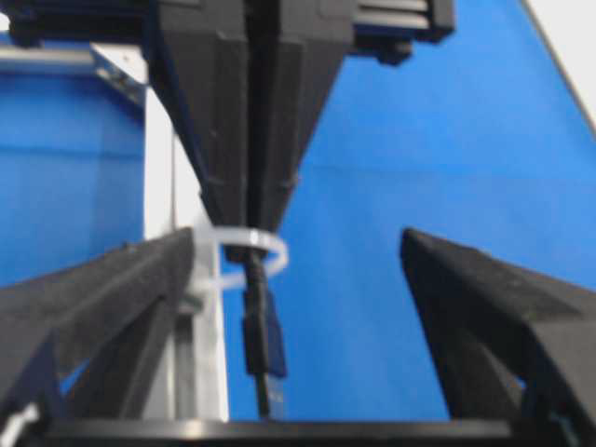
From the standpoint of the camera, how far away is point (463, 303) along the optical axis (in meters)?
0.109

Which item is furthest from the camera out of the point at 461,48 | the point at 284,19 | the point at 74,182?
the point at 461,48

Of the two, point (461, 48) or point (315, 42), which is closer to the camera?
point (315, 42)

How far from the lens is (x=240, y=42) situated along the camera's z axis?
7.01 inches

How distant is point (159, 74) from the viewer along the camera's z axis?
195 millimetres

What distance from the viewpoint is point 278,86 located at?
0.185 m

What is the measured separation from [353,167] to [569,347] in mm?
252

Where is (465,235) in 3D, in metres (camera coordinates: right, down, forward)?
(0.093, 0.008, 0.311)

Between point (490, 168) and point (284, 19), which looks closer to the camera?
point (284, 19)

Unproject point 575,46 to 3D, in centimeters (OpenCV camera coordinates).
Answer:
(21.2, -12.8, 43.2)

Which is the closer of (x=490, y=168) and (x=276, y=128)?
(x=276, y=128)

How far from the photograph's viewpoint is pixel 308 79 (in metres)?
0.189

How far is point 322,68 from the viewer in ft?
0.622

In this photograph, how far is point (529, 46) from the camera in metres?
0.437

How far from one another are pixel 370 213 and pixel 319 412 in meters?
0.112

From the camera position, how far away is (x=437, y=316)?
13.3 centimetres

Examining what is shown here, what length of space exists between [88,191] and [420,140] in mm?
190

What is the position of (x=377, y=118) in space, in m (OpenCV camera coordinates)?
(0.054, -0.061, 0.355)

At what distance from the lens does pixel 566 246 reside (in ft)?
1.046

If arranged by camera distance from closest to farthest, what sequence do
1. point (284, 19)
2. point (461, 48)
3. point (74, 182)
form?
point (284, 19) → point (74, 182) → point (461, 48)

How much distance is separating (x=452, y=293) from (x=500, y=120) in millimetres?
290

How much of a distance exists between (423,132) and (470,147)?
3.0cm
